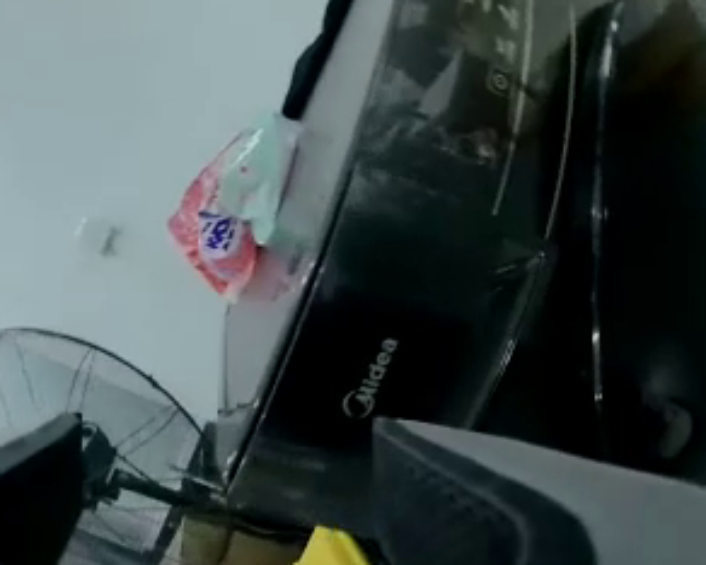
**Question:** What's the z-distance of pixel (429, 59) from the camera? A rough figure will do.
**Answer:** Its depth is about 208 mm.

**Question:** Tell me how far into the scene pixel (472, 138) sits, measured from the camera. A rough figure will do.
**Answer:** It's 215 mm away.

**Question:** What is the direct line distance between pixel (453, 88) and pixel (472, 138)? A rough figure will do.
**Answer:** Roughly 33 mm in a straight line.

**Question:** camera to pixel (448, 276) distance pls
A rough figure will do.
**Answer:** The camera is 213 mm from pixel (448, 276).

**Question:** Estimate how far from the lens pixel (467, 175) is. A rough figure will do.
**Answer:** That's 215 mm.

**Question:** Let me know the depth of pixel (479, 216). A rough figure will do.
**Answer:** Its depth is about 217 mm.

